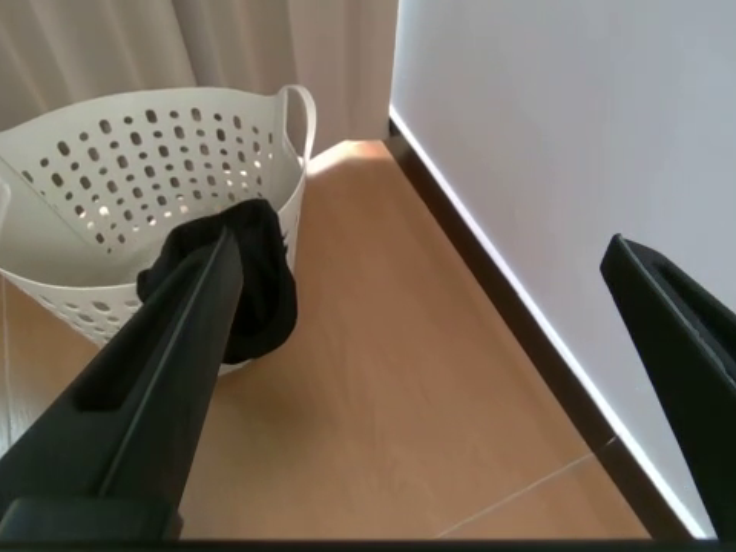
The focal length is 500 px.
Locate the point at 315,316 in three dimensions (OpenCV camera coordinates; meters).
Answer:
(-0.095, 0.075, 0.915)

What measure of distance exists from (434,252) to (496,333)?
0.710 feet

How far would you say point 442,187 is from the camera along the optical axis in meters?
1.017

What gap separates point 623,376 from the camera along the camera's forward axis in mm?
720

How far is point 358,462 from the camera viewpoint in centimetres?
75.8

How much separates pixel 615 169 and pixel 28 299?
1003 mm

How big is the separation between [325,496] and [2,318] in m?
0.665

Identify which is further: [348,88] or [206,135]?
[348,88]

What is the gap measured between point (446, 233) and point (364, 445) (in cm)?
47.4

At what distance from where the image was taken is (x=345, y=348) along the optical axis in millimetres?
881

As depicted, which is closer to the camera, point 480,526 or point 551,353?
point 480,526

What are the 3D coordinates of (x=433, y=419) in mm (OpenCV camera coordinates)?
(107, 233, 800)

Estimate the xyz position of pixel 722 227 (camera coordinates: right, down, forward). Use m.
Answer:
(0.372, -0.051, 0.501)

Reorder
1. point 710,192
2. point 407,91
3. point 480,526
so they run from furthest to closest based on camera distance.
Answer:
point 407,91 → point 480,526 → point 710,192

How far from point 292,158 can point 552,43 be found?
394 mm

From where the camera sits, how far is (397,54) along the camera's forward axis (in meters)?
1.007

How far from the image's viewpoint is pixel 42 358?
0.859 m

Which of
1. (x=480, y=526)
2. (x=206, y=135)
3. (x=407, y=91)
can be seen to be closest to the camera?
(x=480, y=526)

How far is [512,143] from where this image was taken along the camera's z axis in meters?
0.772

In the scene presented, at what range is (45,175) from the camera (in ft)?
2.412

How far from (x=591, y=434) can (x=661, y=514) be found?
0.140 metres

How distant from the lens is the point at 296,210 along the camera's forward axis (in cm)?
64.3

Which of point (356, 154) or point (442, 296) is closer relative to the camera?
point (442, 296)
